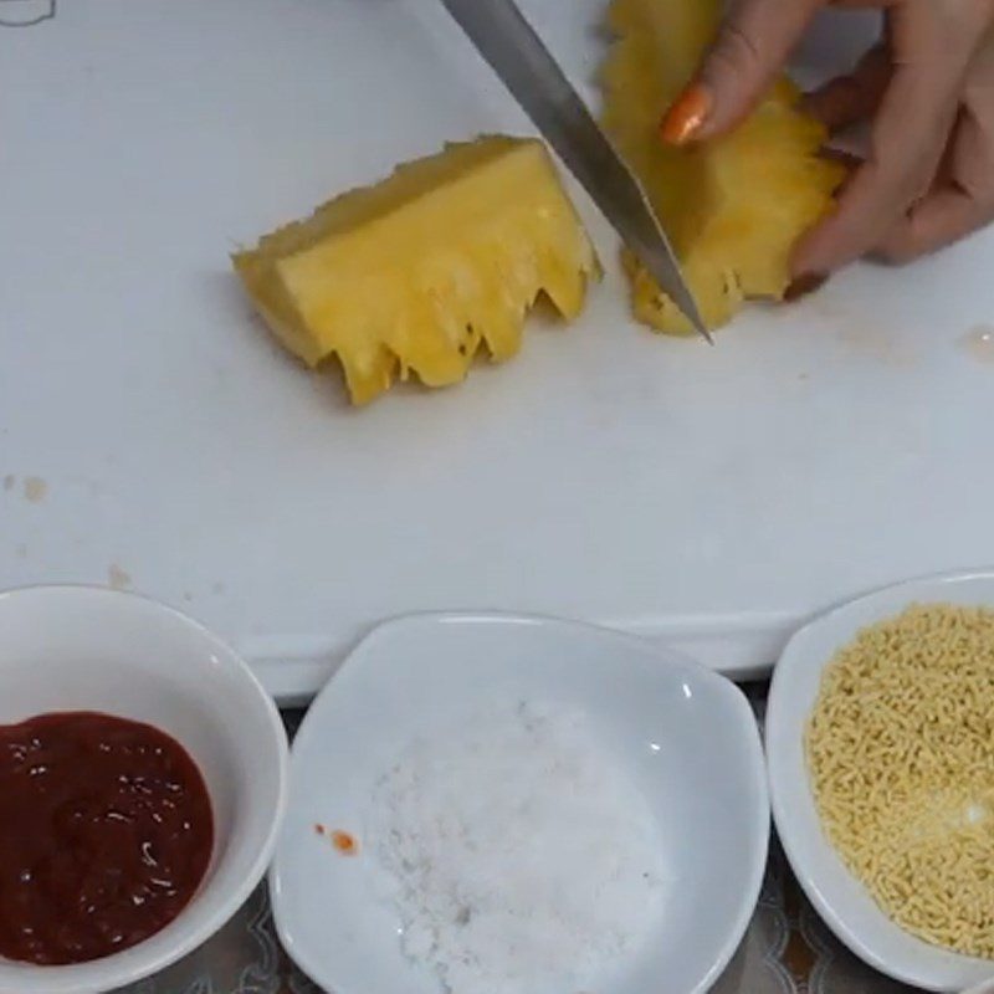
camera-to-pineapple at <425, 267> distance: 67 centimetres
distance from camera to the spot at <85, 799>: 57 centimetres
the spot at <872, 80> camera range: 72 centimetres
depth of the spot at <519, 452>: 68 centimetres
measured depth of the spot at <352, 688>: 62 centimetres
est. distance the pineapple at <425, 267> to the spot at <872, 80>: 14 centimetres
